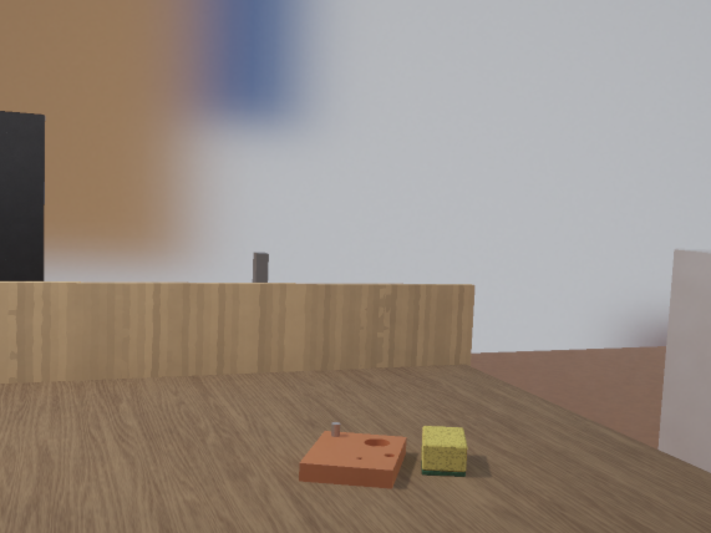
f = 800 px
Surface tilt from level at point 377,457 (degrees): 0
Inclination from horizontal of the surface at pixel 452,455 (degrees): 90
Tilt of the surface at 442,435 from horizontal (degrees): 0
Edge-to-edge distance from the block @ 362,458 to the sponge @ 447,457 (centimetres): 2.1
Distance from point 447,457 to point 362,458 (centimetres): 10.6
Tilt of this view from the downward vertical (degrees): 85
